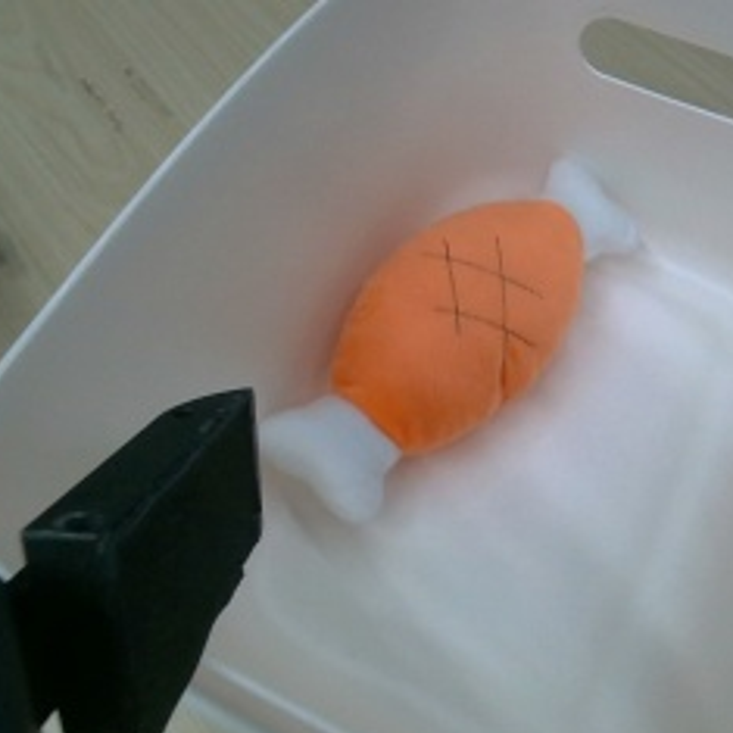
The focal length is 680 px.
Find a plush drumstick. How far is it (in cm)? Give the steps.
Location: (456, 319)
Edge pixels: (380, 269), (508, 397)
Span in pixels = √((508 - 380)² + (397 - 269)²) = 181 px
True span ≈ 7.0 cm
Depth = focal length × true span / span in pixels = 680 × 7.0 / 181 = 26.3 cm
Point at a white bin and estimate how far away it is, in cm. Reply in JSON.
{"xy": [578, 600], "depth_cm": 25.9}
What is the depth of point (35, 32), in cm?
40.9
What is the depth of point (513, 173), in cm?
30.3
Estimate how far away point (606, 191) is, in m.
0.32
